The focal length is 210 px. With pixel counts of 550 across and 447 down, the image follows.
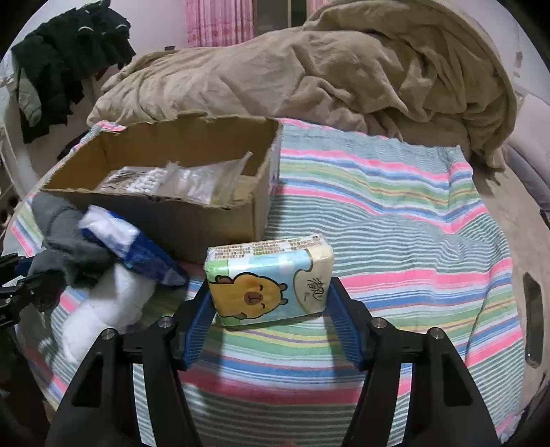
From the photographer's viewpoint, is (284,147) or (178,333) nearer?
(178,333)

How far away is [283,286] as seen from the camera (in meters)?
0.103

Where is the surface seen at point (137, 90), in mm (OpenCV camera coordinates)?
(-369, -372, 406)

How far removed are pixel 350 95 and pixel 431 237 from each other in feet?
0.882

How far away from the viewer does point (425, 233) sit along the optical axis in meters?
0.167

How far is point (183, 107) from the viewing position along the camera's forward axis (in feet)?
1.233

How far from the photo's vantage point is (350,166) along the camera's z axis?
0.242 metres

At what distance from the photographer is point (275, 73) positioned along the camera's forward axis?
0.953ft

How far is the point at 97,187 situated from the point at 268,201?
0.253m

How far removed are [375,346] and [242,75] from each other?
0.411m

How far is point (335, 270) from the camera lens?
0.147m

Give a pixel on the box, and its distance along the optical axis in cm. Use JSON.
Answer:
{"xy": [193, 213], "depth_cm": 10.6}

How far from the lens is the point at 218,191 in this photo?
0.146m

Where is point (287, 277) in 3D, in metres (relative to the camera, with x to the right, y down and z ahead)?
(0.008, 0.025, 0.101)

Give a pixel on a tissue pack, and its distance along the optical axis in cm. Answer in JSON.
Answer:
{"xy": [268, 279], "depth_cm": 9.9}

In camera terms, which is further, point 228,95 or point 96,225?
point 228,95

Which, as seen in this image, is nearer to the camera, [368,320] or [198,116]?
[368,320]

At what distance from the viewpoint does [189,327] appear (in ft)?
0.240

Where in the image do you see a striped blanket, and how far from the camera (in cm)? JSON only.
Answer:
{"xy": [395, 224], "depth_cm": 17.8}

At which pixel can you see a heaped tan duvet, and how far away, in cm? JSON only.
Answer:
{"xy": [327, 69], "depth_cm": 27.8}

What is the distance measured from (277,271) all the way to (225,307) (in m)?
0.035
